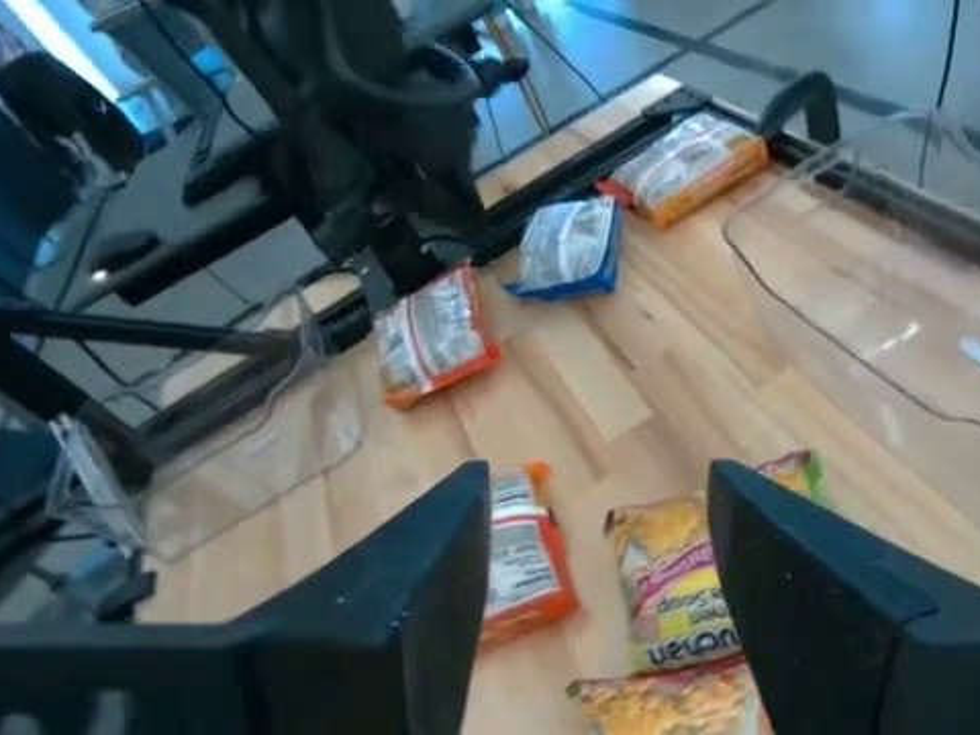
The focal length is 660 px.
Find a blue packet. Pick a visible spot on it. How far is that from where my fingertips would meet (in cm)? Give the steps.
Where the fingertips would meet: pixel (607, 485), depth ≈ 10.9 cm
Blue packet: pixel (574, 227), depth ≈ 63.8 cm
Forward = object depth − fingertip depth = 63.8 − 10.9 = 52.9 cm
Right of the fingertips ≈ 2.0 cm
Down from the fingertips ≈ -15.9 cm
Straight-line distance = √(forward² + right² + down²) = √(52.9² + 2.0² + (-15.9)²) = 55.3 cm
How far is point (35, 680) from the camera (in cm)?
3.5
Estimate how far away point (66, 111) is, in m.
3.383
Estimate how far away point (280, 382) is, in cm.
72.2
